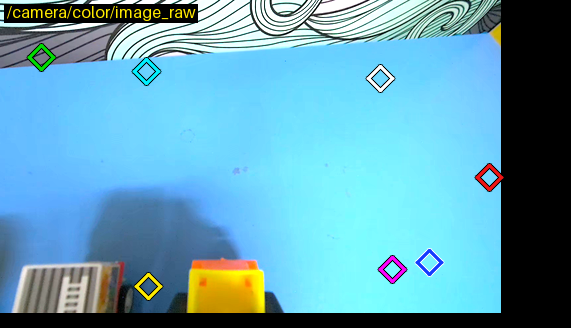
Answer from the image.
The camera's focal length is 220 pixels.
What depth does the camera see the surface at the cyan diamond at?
about 15.5 centimetres

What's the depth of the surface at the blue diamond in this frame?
about 13.6 centimetres

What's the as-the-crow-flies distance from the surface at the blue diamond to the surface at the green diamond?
about 45.8 centimetres

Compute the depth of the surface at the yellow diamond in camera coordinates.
about 10.0 centimetres

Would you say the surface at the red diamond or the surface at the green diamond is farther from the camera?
the surface at the green diamond

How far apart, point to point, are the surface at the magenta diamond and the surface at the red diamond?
about 10.4 centimetres

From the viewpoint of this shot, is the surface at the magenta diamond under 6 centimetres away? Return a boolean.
false

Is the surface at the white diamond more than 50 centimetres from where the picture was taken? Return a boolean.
false

